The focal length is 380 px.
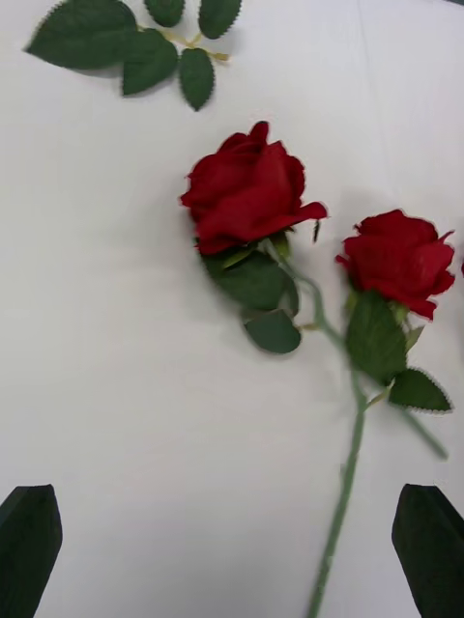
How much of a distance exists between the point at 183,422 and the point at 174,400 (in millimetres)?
16

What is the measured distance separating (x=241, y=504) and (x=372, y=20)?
450 millimetres

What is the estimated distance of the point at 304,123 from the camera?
31.9 cm

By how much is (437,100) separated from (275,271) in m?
0.288

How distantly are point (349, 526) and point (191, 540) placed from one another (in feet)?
0.408

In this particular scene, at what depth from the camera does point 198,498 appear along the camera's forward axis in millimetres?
249

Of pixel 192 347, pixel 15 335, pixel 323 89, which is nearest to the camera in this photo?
pixel 15 335

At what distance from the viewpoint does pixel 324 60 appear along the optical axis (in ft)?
1.105

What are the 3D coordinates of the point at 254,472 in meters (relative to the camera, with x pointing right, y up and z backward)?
(0.017, -0.115, -0.265)

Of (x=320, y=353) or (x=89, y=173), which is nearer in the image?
(x=89, y=173)

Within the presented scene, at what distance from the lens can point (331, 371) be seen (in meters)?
0.298

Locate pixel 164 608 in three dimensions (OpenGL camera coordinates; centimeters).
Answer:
(-4.1, -18.7, -23.4)

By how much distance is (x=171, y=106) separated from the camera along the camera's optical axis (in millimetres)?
278

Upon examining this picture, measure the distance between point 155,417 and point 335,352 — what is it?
0.148 metres

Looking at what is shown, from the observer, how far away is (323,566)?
0.902ft

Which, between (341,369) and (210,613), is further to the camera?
(341,369)

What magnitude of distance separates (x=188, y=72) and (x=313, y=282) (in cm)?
18.4

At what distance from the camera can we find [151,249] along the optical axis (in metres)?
0.259

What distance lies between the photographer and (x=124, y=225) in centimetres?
25.5

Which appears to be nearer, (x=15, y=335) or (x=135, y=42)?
(x=15, y=335)

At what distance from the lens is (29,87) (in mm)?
244

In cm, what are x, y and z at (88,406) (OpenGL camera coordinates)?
(-8.7, -6.0, -23.3)

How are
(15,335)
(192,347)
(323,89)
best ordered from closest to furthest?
(15,335), (192,347), (323,89)
